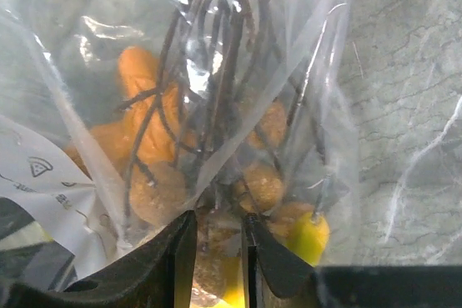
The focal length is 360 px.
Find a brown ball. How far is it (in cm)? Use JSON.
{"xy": [158, 197], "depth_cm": 16.2}
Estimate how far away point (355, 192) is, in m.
0.155
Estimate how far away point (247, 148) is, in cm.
15.2
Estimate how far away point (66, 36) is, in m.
0.166
